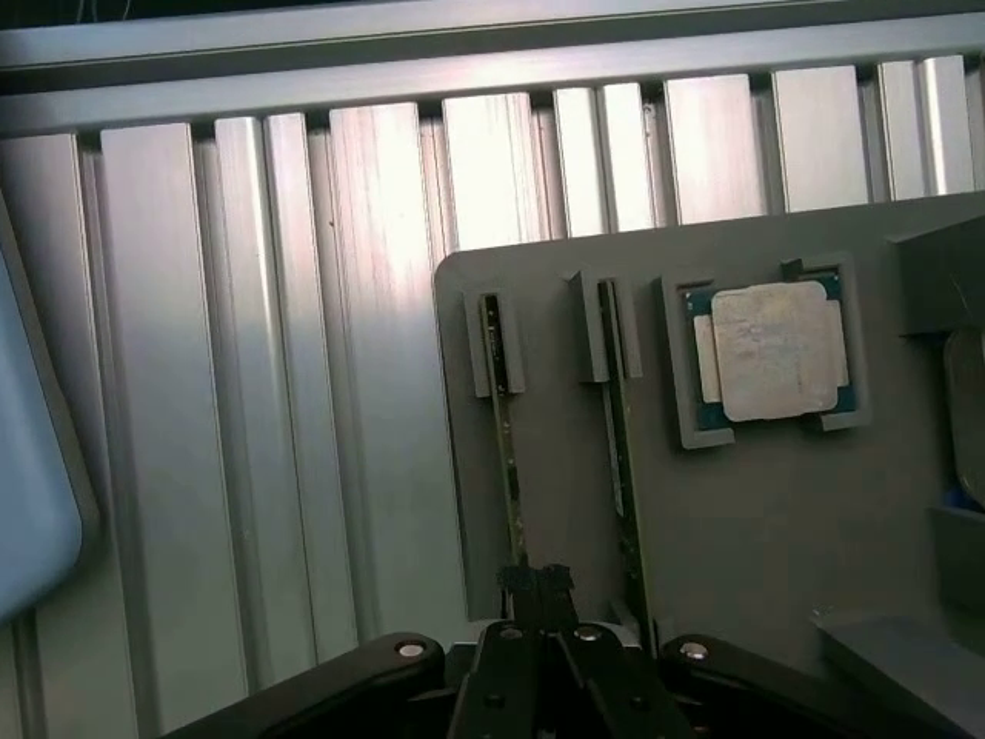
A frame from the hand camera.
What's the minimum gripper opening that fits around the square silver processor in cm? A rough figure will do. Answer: ~4 cm
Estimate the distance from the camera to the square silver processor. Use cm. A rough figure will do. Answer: ~20 cm
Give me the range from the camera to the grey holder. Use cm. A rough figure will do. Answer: ~21 cm
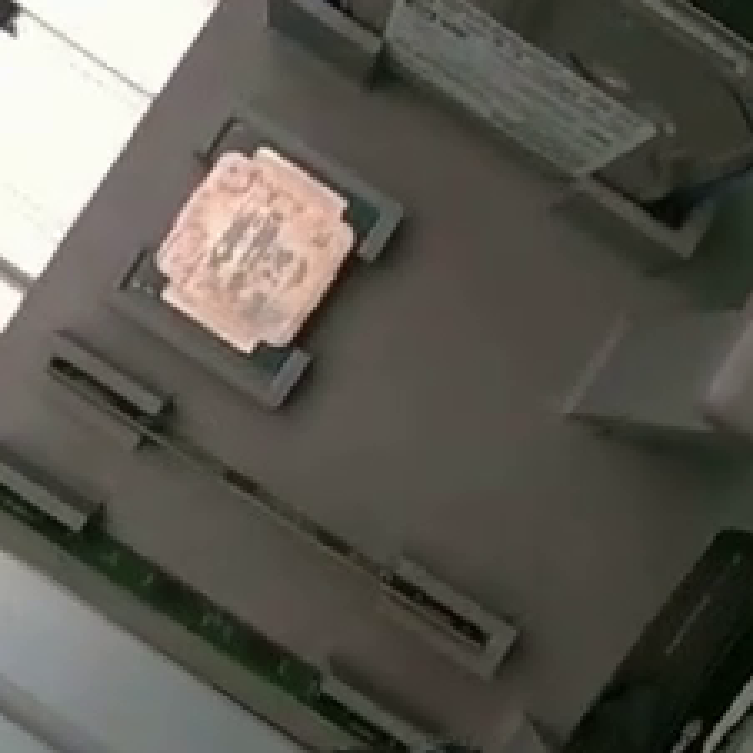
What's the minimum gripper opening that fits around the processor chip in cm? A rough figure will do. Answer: ~4 cm
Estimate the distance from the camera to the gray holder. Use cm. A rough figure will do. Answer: ~36 cm
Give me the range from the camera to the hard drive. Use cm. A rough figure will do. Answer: ~25 cm
